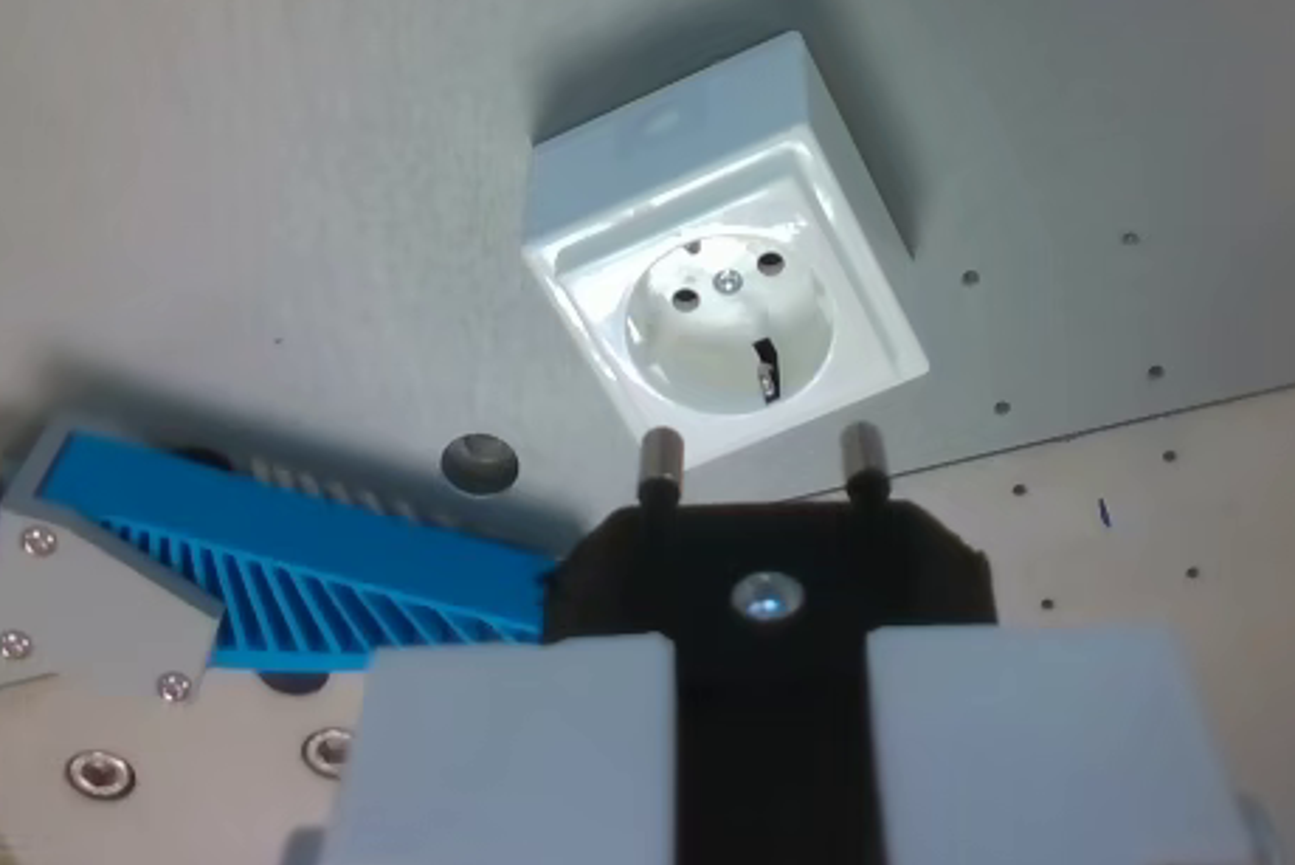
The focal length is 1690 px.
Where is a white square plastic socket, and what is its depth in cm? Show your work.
Pixel: (713, 243)
Endpoints: (646, 100), (792, 423)
Size in pixels = √((792 - 646)² + (423 - 100)²) = 354 px
Physical size ≈ 7.3 cm
Depth = focal length · physical size / size in pixels = 1690 · 7.3 / 354 = 34.9 cm
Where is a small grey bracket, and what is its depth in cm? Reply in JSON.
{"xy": [108, 621], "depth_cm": 37.8}
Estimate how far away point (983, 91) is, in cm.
35.6
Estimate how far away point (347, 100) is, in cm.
35.7
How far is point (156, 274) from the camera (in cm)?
37.9
